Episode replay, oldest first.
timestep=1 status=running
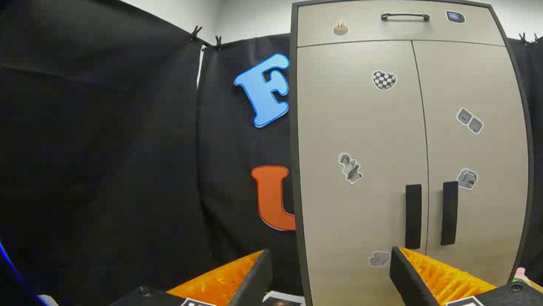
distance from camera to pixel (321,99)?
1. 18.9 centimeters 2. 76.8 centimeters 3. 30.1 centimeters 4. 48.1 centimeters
4
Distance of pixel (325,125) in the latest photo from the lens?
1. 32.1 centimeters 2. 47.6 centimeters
2
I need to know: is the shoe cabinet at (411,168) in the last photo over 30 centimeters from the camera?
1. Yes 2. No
1
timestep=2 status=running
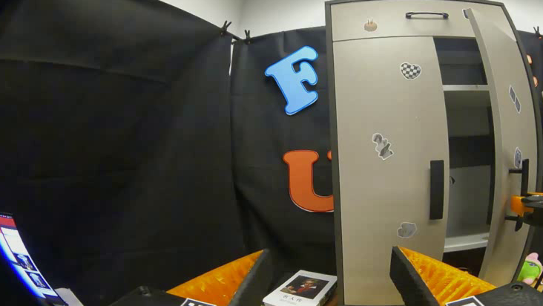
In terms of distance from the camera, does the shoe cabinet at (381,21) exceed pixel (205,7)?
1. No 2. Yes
1
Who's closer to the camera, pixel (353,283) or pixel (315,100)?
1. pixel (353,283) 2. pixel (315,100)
1
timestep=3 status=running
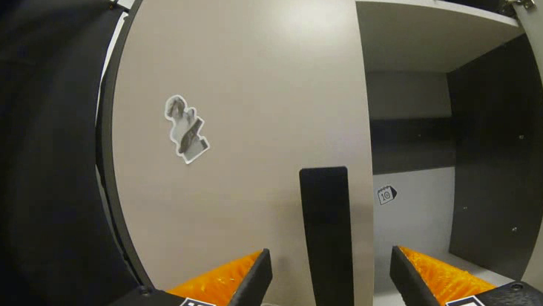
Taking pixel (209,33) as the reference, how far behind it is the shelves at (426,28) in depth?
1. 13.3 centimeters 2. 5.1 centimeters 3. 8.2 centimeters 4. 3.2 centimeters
4
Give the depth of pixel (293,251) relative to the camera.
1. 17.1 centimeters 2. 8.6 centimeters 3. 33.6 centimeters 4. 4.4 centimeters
1
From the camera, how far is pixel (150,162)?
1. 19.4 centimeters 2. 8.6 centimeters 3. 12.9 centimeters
1
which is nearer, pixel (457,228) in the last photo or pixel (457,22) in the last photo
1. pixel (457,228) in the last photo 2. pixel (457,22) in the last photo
2
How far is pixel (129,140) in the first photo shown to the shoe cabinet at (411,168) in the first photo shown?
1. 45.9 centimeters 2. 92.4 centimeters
2
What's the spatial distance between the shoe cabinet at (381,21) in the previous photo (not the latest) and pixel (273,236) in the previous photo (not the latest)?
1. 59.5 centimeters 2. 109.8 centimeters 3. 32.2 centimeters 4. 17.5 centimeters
2
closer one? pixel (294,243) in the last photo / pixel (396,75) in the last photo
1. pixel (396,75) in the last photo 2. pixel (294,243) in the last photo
2
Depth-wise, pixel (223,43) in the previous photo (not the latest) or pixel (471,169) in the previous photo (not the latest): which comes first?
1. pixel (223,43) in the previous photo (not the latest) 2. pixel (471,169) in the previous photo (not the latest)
2
